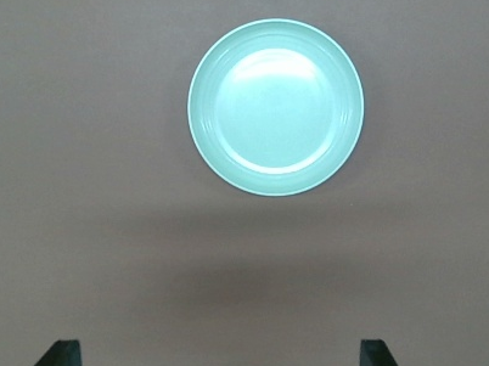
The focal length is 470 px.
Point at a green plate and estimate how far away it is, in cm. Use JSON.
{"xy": [276, 99], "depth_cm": 54.9}
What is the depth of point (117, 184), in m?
0.57
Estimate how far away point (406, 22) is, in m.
0.54
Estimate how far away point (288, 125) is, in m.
0.55
